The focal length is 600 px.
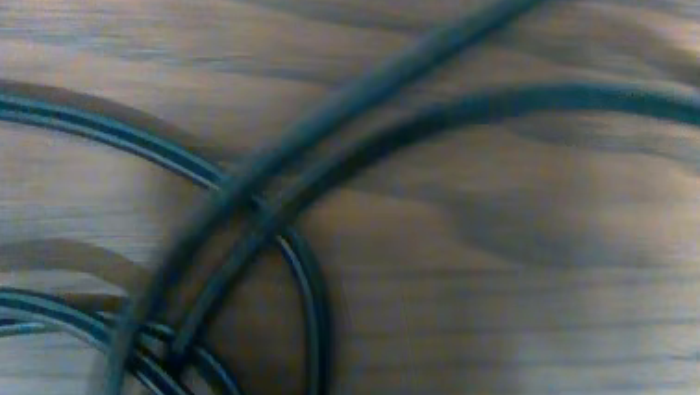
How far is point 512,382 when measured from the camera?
0.103m

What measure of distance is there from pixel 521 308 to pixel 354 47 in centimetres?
5.3

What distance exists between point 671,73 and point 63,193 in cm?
10.5

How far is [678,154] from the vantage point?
103mm

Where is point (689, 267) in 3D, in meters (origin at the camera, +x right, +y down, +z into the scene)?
(0.062, 0.013, 0.103)

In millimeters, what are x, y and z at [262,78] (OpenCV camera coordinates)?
(-14, -19, 102)

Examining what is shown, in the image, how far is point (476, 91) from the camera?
103 mm

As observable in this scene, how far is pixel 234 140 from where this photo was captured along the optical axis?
10.2cm

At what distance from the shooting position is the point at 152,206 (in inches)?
4.00

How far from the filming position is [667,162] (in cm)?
10.3

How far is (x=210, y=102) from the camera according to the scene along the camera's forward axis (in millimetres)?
102

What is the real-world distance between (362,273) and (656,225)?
53mm

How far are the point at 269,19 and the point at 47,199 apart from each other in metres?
0.046

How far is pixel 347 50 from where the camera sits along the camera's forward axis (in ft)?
0.335

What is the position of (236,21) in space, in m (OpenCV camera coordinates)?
(-0.018, -0.028, 0.102)

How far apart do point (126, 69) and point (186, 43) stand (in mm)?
10

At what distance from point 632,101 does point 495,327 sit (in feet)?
0.152

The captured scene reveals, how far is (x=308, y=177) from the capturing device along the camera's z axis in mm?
102
